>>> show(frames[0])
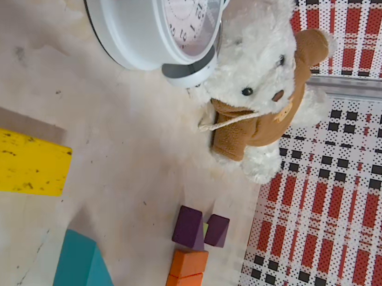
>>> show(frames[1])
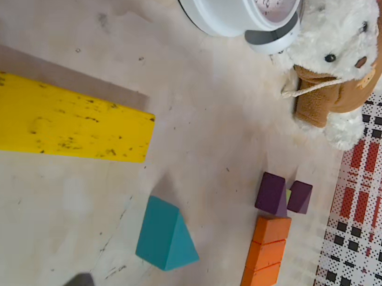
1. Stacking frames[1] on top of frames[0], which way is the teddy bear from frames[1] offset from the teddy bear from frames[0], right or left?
Right
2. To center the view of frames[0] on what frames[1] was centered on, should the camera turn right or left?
Left
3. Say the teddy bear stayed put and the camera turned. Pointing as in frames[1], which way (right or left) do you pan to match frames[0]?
Right
